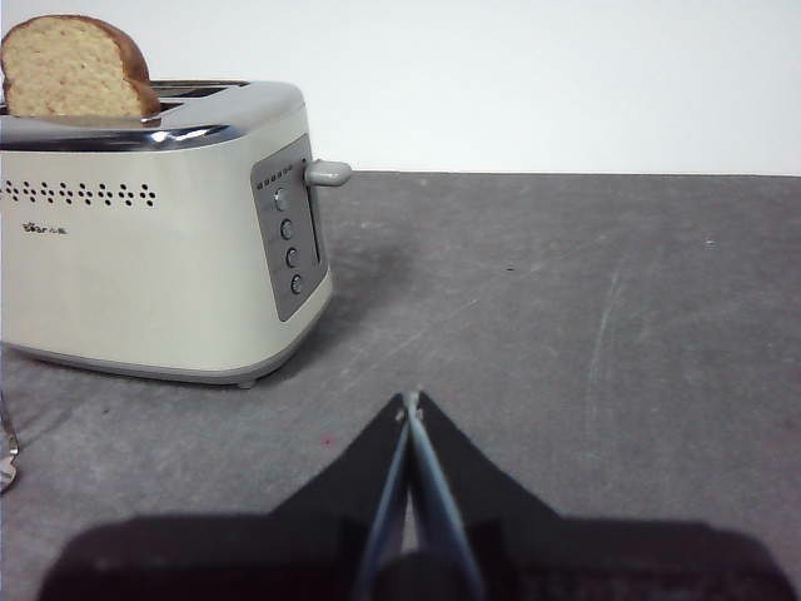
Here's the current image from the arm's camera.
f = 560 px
Relative to my fingers, the button located at (282,200) is on my left.
To be level with the button located at (282,200), the gripper must still advance 26.0 cm.
